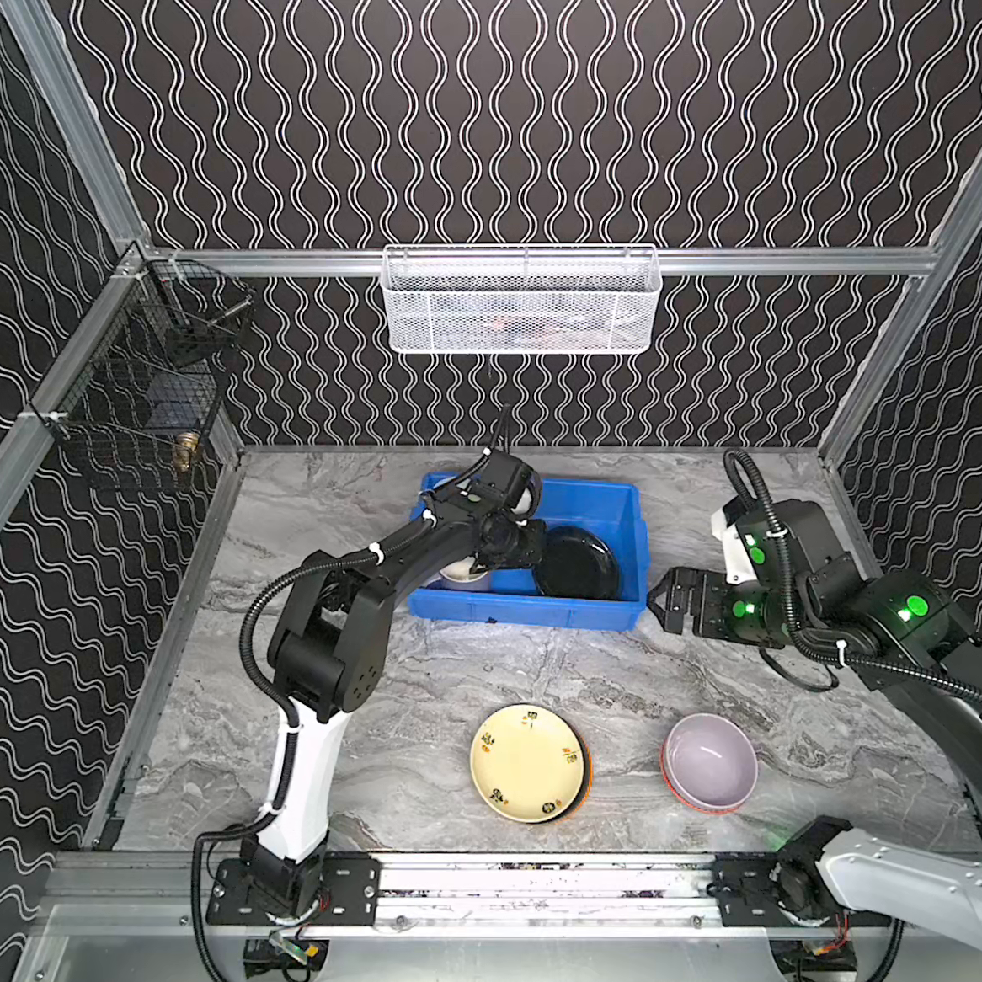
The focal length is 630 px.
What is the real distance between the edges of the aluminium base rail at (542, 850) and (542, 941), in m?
0.096
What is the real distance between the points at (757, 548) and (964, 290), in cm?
71.6
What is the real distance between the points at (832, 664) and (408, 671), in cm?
61.7
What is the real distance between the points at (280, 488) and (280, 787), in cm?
67.1
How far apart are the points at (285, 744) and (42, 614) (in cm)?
38.8
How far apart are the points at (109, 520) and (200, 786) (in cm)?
39.1
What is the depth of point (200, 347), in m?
0.930
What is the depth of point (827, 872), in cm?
62.8
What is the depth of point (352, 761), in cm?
85.8
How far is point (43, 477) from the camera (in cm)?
75.6
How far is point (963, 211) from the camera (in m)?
0.881
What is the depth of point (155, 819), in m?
0.817
